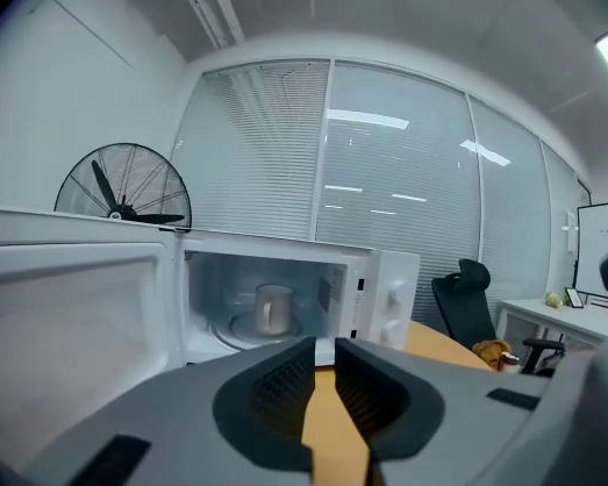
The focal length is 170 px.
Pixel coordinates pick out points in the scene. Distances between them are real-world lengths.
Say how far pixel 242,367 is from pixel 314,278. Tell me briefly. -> ~48.4 cm
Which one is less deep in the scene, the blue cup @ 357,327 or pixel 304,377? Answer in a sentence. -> I can't see the blue cup here.
